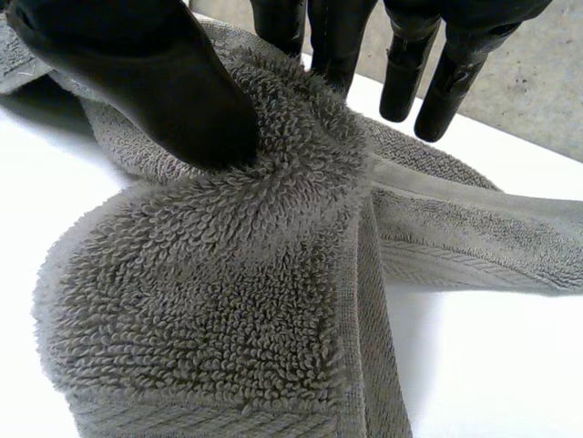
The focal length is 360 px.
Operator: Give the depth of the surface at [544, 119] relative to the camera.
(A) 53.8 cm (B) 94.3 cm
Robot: A
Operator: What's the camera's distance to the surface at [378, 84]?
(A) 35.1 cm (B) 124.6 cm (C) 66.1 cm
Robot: C
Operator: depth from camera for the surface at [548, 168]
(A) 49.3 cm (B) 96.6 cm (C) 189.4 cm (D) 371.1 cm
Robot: A
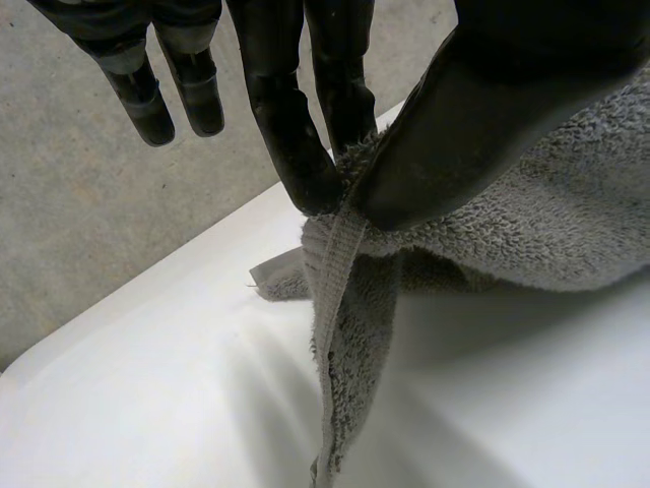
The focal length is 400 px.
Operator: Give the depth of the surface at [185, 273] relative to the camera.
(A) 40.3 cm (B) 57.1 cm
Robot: B
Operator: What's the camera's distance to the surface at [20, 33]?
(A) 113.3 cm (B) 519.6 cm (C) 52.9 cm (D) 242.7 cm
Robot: C
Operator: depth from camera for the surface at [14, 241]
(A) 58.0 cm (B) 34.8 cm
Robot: A
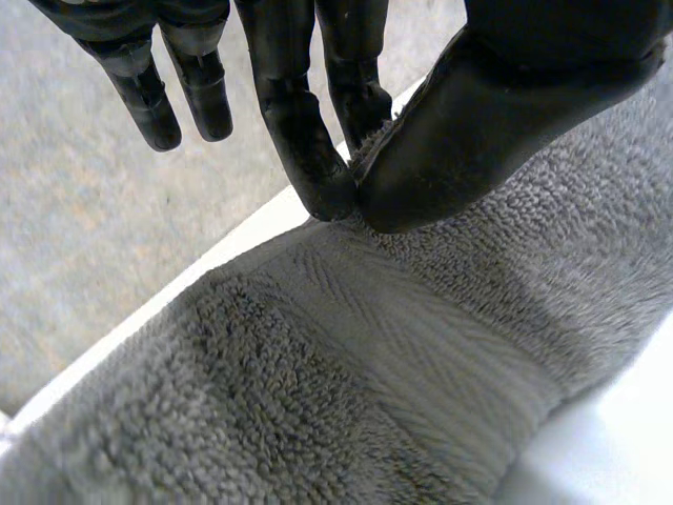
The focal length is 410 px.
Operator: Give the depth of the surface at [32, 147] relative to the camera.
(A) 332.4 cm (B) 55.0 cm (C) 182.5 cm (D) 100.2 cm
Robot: B
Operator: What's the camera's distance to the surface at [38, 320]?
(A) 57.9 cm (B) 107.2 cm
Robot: A
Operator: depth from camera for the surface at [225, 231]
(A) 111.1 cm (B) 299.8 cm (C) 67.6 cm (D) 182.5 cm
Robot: C
